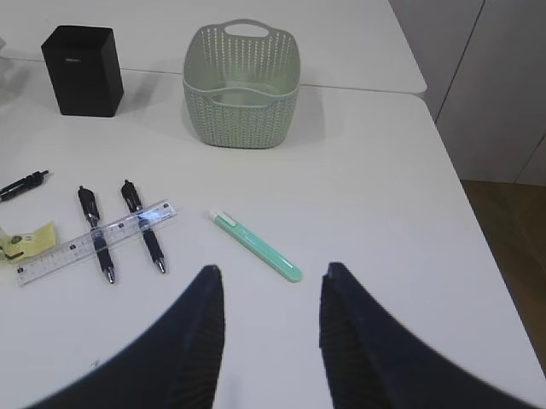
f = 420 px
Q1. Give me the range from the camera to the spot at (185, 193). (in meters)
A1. 0.508 m

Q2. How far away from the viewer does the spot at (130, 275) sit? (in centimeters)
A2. 41.7 cm

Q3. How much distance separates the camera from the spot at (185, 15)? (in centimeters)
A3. 89.0 cm

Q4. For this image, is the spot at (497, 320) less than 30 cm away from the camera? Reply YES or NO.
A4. NO

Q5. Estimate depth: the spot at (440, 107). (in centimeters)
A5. 146.4 cm

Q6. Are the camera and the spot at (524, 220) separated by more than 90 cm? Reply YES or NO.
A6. YES

